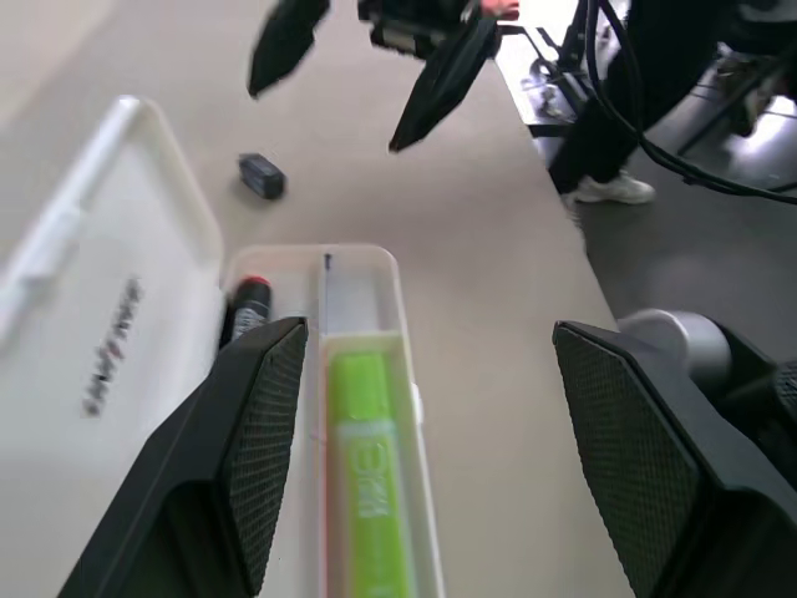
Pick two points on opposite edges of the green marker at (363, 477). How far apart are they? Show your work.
Physical size ≈ 2.3 cm
Opposite edges: (341, 479), (399, 474)
Size in the image = √((399 − 341)² + (479 − 474)²) = 58 px
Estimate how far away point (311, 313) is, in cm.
25.0
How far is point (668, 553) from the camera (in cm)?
6.3
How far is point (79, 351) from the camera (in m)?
0.137
